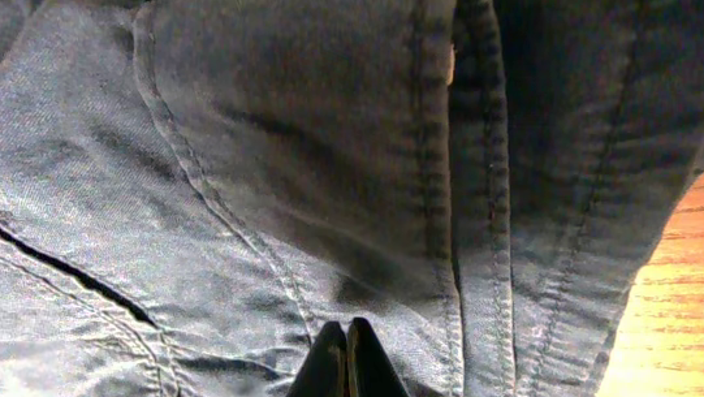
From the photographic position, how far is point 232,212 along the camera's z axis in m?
0.11

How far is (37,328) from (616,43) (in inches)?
8.05

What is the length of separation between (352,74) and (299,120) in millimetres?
16

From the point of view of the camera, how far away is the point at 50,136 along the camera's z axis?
11.5 centimetres

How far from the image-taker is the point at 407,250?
3.90 inches

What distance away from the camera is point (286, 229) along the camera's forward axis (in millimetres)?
110

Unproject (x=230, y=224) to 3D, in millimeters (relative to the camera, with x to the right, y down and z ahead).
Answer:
(-33, 7, 114)

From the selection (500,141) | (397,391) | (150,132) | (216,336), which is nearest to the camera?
(397,391)

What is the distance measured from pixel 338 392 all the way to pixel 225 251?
0.204 ft

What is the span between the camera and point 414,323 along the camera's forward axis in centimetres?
10.9

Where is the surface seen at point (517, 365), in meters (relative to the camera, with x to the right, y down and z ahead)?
(0.042, 0.042, 0.106)

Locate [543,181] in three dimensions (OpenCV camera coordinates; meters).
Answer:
(0.039, -0.003, 0.087)

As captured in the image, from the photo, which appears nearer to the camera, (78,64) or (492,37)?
(492,37)

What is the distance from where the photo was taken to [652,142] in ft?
0.25

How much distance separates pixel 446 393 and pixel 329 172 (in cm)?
6.9

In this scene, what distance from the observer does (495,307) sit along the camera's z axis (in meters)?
0.10

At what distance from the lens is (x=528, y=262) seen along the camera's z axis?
0.311ft

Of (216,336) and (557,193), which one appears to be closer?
(557,193)

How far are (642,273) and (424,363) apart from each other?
0.182 ft

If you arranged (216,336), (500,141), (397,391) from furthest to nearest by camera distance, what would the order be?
(216,336) → (500,141) → (397,391)

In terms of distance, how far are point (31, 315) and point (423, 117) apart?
0.17 metres

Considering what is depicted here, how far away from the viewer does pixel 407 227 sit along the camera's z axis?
0.10m

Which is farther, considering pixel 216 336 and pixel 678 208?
pixel 216 336
